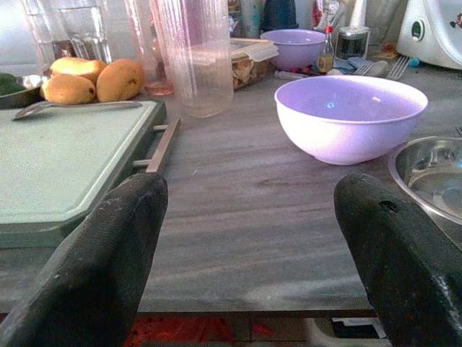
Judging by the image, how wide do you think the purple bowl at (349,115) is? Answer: 11.4 cm.
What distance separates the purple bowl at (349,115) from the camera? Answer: 32.0 cm.
